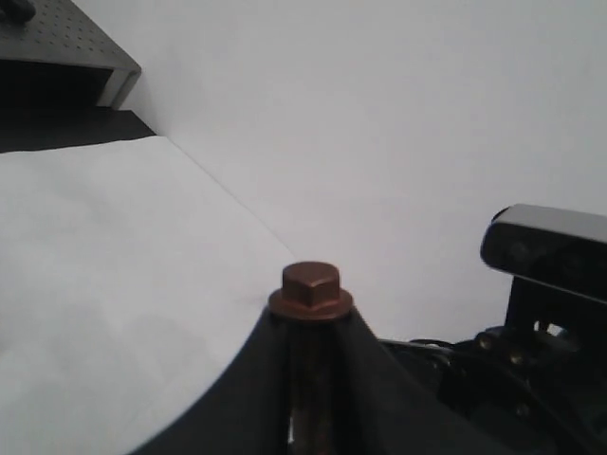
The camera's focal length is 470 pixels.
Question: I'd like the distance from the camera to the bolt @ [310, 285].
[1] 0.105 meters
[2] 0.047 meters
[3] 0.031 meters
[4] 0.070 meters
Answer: 1

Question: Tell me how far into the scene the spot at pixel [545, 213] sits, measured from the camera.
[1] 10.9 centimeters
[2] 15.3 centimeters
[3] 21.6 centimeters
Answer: 3

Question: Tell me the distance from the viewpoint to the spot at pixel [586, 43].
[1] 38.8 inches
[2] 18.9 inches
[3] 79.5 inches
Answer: 2

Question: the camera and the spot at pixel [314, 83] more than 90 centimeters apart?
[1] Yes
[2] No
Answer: 2

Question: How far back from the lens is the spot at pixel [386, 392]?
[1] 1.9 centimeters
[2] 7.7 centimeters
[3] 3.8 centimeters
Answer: 2

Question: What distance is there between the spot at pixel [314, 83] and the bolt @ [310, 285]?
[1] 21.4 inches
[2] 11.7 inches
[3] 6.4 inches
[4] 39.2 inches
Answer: 1

